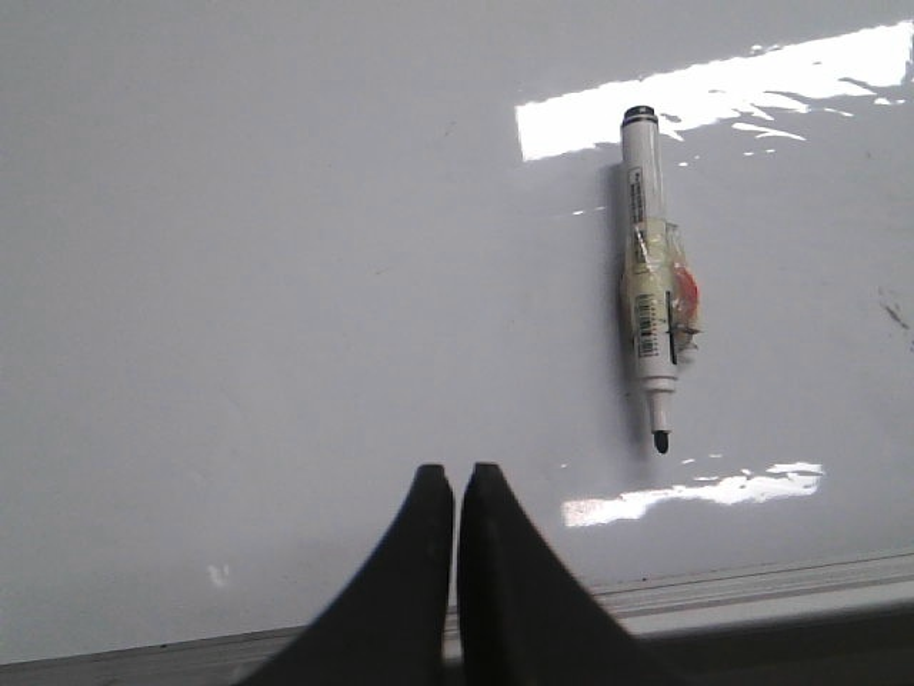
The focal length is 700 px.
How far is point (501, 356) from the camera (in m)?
0.28
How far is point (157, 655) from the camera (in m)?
0.25
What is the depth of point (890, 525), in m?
0.26
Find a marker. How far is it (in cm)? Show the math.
Position in the image: (649, 289)
Endpoints: (647, 107), (653, 436)
Span in pixels = √((653 − 647)² + (436 − 107)²) = 329 px
Physical span ≈ 12.9 cm
Distance from the camera = focal length × physical span ÷ span in pixels = 700 × 12.9 ÷ 329 = 27.4 cm
